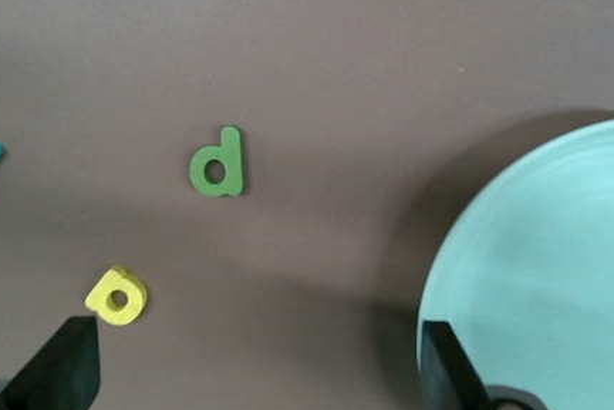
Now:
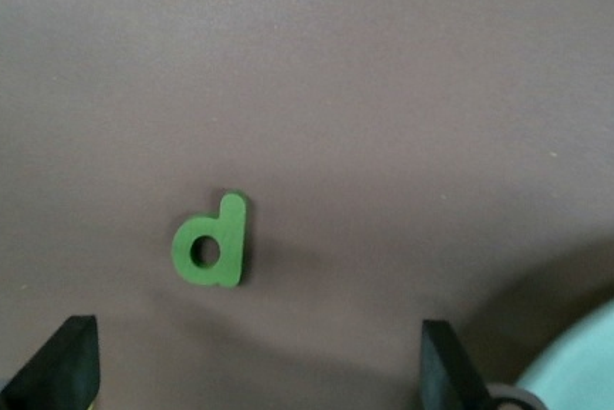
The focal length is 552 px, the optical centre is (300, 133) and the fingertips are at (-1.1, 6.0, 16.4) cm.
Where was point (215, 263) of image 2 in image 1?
[222, 179]
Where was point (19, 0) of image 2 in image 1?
[53, 4]
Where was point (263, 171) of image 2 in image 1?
[249, 108]
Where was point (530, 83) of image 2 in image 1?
[437, 18]
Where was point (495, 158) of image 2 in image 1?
[417, 78]
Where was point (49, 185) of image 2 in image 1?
[93, 139]
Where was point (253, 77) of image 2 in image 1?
[233, 40]
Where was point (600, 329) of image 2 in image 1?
[491, 194]
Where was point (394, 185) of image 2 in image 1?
[346, 107]
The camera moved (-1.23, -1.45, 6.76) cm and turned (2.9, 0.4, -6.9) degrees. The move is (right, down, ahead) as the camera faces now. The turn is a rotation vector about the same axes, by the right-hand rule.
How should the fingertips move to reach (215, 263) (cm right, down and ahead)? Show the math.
In image 1: (222, 179)
Lens distortion: small
Corrected for the turn = (222, 179) rotated by (-2.9, -0.4, 6.9) degrees = (211, 197)
Parallax in y = 197 - 263 = -66 px
Pixels from centre = 197 - 133 = 64 px
Depth = (focal length × move down - pixels from centre × move ahead) / parallax = (552 × (-1.45) - 64 × 6.76) / (-66) = (-800.4 - 432.64) / (-66) = -1233.04 / (-66) = 18.7 cm
Right of the camera = (x - centre x) × depth / focal length = (215 - 300) × 18.7 / 552 = -2.9 cm
Down from the camera = (y - centre y) × depth / focal length = (263 - 133) × 18.7 / 552 = 4.4 cm
Offset = (right, down, depth) - fingertips = (-2.9, 4.4, 18.7) - (-1.1, 6.0, 16.4) = (-1.8, -1.6, 2.3) cm
Would the fingertips close on that exact spot? no
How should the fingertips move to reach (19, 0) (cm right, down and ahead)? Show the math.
In image 1: (53, 4)
Lens distortion: small
Corrected for the turn = (53, 4) rotated by (-2.9, -0.4, 6.9) degrees = (67, 4)
Parallax in x = 67 - 19 = 48 px
Pixels from centre = 67 - 300 = -233 px
Depth = (focal length × move right - pixels from centre × move ahead) / parallax = (552 × (-1.23) - (-233) × 6.76) / 48 = (-678.96 - (-1575.08)) / 48 = 896.12 / 48 = 18.7 cm
Right of the camera = (x - centre x) × depth / focal length = (19 - 300) × 18.7 / 552 = -9.5 cm
Down from the camera = (y - centre y) × depth / focal length = (0 - 133) × 18.7 / 552 = -4.5 cm
Offset = (right, down, depth) - fingertips = (-9.5, -4.5, 18.7) - (-1.1, 6.0, 16.4) = (-8.4, -10.5, 2.3) cm
Would the fingertips close on that exact spot? no
